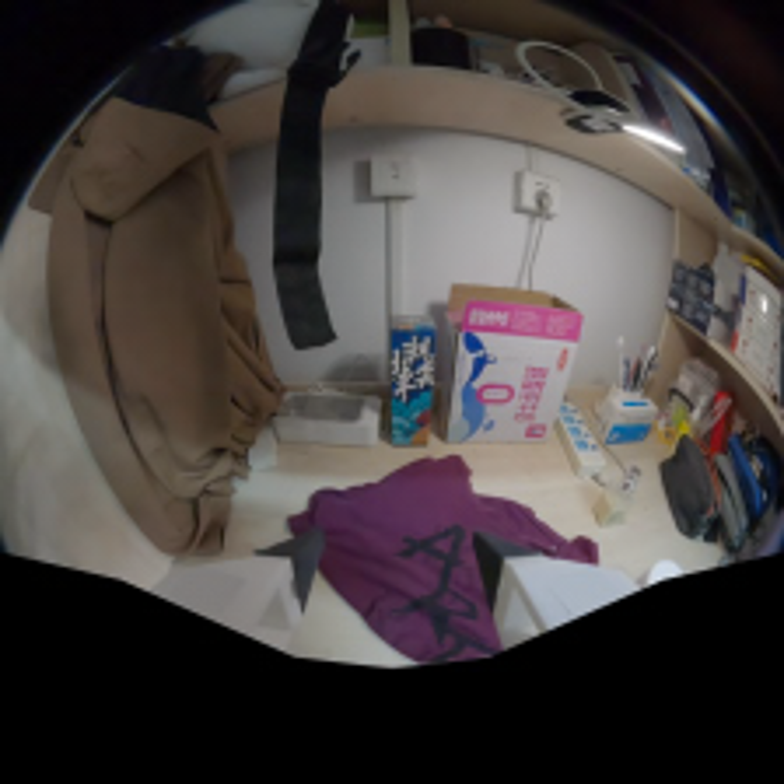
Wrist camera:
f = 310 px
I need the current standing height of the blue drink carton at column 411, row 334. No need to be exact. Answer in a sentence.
The blue drink carton at column 411, row 334 stands 9 inches high.
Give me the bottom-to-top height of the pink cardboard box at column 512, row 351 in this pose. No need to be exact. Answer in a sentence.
As it sits, the pink cardboard box at column 512, row 351 is 11 inches tall.
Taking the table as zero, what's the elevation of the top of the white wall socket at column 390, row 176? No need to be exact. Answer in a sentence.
Measured up from the table, the highest point of the white wall socket at column 390, row 176 is at 21 inches.
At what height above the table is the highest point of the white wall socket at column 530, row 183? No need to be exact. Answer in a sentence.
Measured up from the table, the highest point of the white wall socket at column 530, row 183 is at 21 inches.
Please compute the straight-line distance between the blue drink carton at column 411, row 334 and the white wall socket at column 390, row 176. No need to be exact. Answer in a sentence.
distance from the blue drink carton at column 411, row 334 to the white wall socket at column 390, row 176 is roughly 12 inches
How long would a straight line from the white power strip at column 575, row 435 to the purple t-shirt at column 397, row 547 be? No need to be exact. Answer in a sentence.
The white power strip at column 575, row 435 and the purple t-shirt at column 397, row 547 are 17 inches apart.
